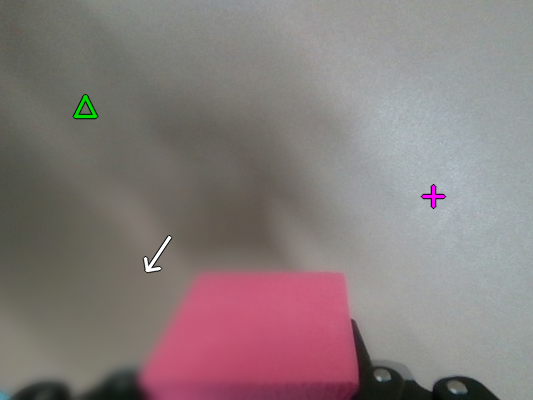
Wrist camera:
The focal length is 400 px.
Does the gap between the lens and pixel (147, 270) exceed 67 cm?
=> No
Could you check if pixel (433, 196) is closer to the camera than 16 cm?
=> No
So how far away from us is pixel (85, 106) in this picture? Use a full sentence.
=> Seen from the camera, pixel (85, 106) lies at a depth of 27.7 cm.
